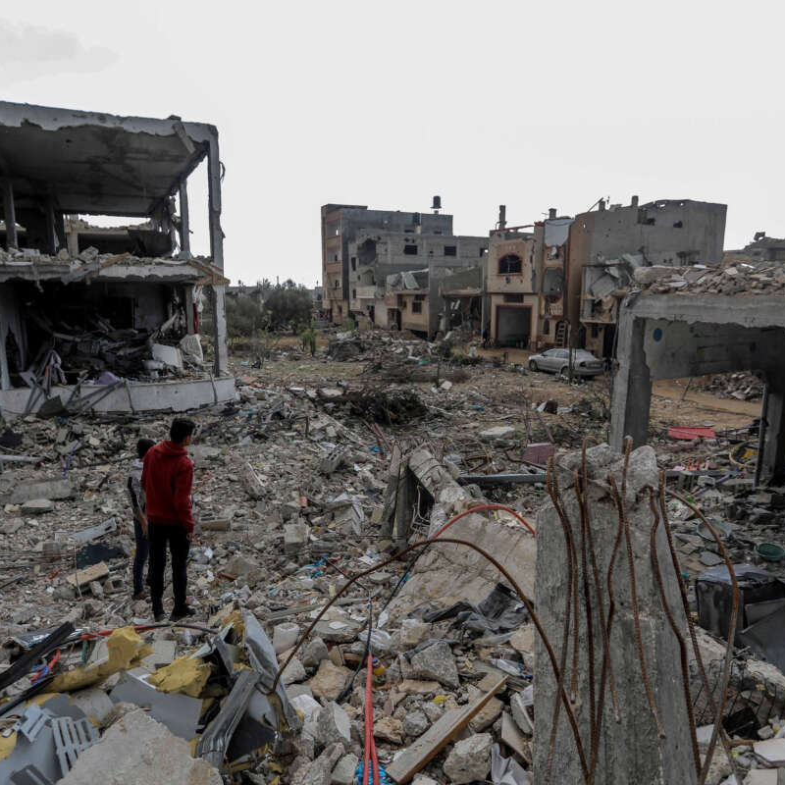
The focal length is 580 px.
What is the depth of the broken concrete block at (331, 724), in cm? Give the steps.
Endpoints: (328, 702), (328, 745)
Actual size ≈ 25.2 cm
Size in pixels = 745 − 702 = 43 px
Depth = focal length × actual size / size in pixels = 580 × 25.2 / 43 = 339.9 cm
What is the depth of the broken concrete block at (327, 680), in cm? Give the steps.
Endpoints: (338, 665), (322, 700)
Actual size ≈ 26.9 cm
Size in pixels = √((338 − 322)² + (700 − 665)²) = 38 px
Depth = focal length × actual size / size in pixels = 580 × 26.9 / 38 = 410.6 cm
